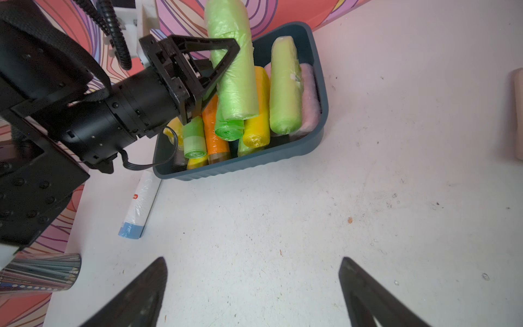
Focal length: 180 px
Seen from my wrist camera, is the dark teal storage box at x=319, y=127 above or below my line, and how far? 1.8 centimeters up.
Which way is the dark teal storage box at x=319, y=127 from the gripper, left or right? Right.
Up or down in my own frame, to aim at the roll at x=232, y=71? Up.
